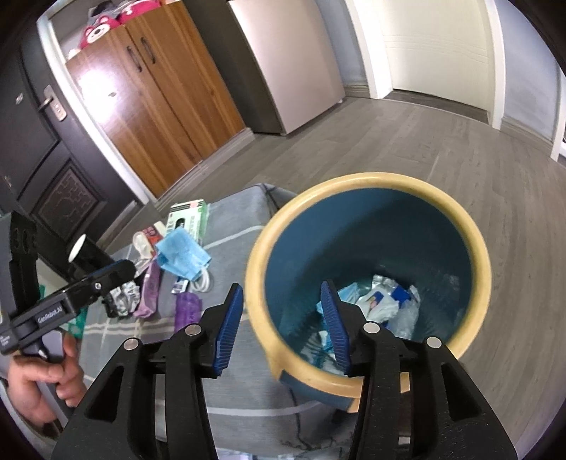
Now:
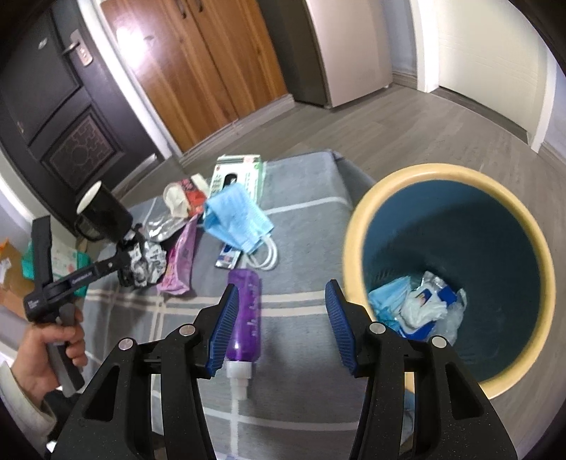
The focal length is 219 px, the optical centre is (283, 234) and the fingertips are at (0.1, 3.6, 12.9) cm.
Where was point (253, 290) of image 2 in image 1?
[195, 308]
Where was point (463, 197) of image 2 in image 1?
[382, 200]
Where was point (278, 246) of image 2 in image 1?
[213, 272]
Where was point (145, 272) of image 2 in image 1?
[125, 304]
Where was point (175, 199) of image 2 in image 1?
[141, 244]
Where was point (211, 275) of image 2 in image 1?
[170, 300]
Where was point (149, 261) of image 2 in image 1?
[127, 295]
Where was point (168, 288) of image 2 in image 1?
[140, 313]
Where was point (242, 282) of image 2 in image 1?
[187, 303]
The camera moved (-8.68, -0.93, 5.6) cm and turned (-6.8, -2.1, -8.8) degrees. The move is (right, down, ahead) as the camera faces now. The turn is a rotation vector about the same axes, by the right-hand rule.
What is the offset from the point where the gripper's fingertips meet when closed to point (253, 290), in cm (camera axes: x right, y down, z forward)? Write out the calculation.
In image 1: (195, 308)
Lens distortion: too large to triangulate
Depth by eye ≈ 20.5 cm
Right of the camera ≈ -2.9 cm
Down from the camera ≈ 5.5 cm
From the fingertips = (right, down, depth) − fingertips = (-2.9, 5.5, 20.5) − (0.1, 3.6, 12.9) = (-3.0, 1.9, 7.6) cm
Between the fingers? no
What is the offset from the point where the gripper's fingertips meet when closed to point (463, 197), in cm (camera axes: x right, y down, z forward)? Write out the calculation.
In image 1: (382, 200)
Lens distortion: too large to triangulate
Depth by eye ≈ 21.0 cm
Right of the camera ≈ 23.5 cm
Down from the camera ≈ -4.8 cm
From the fingertips = (right, down, depth) − fingertips = (23.5, -4.8, 21.0) − (0.1, 3.6, 12.9) = (23.4, -8.4, 8.1) cm
Between the fingers? no
